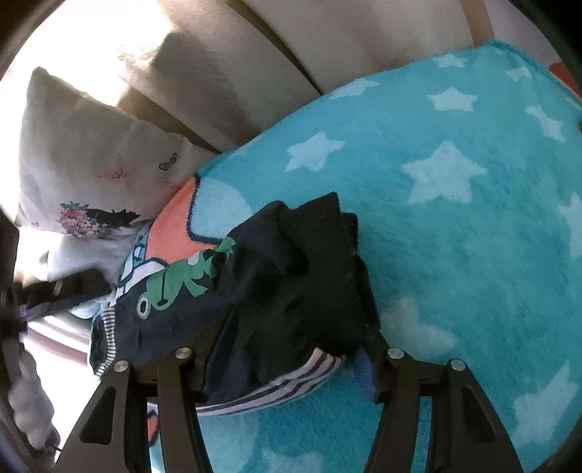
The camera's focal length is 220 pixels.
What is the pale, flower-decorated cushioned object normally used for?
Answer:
Resting one's head
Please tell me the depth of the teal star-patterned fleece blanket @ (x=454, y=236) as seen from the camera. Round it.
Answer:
Approximately 10 centimetres
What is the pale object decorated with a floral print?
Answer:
A pillow
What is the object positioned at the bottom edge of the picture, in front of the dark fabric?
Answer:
It is a black robotic gripper.
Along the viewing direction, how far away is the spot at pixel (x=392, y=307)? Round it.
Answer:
Approximately 10 centimetres
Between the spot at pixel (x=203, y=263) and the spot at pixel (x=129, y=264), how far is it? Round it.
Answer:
Approximately 27 centimetres
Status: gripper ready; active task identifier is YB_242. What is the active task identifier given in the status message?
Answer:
YB_242
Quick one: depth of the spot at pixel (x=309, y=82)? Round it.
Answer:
Approximately 23 centimetres
